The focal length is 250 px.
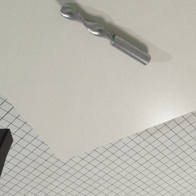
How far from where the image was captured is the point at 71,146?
0.954 ft

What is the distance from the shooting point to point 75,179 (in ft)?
1.333

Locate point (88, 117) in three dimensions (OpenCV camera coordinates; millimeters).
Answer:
(-10, 21, 268)

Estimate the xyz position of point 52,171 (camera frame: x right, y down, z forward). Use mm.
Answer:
(-70, 113, 394)

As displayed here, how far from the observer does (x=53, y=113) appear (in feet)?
0.866

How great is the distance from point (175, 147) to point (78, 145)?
6.36 inches

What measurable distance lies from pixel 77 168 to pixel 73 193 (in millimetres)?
64

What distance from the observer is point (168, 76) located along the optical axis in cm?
24.0

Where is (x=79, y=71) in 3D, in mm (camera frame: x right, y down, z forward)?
(-17, -25, 236)

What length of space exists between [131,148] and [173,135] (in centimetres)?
6.4

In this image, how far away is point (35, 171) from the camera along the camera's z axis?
39.2 centimetres

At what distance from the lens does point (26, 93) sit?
25.0 centimetres

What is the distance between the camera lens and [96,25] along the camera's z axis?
0.207 meters

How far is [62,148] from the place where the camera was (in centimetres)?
29.3

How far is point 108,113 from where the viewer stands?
0.264 meters

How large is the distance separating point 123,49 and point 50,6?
0.221 feet

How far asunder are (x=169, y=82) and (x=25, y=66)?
137 mm
